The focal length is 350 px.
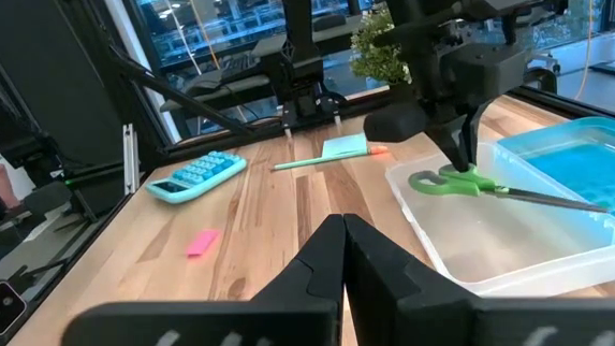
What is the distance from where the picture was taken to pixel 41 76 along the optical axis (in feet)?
8.263

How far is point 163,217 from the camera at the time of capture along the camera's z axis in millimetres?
534

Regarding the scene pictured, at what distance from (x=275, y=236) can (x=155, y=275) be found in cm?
14.5

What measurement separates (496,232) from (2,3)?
10.974 feet

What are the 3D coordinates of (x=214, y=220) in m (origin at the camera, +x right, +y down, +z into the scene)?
(-0.129, 0.066, 0.485)

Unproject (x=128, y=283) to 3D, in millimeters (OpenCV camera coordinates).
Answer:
(-206, 126, 401)

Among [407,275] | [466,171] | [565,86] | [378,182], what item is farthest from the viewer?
[565,86]

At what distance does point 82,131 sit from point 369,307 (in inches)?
124.09

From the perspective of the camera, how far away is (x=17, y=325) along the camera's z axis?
1.246ft

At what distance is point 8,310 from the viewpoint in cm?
37.6

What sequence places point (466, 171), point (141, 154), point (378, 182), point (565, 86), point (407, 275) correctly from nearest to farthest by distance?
point (407, 275) → point (466, 171) → point (378, 182) → point (141, 154) → point (565, 86)

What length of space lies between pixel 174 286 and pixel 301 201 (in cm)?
18.6

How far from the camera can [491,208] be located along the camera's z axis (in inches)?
14.29

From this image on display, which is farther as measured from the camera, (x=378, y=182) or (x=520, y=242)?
(x=378, y=182)

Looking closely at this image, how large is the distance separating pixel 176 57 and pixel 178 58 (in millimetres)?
25

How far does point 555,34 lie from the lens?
340.8 centimetres

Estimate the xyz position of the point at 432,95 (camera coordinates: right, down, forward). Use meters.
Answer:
(0.124, -0.078, 0.343)

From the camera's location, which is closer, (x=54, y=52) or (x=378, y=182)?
(x=378, y=182)

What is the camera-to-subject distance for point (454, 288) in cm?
6.2

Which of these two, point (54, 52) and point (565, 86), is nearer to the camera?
point (54, 52)

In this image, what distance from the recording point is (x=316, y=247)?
80 millimetres

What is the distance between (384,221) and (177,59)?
12.278 ft

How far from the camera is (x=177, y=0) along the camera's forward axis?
3423 millimetres
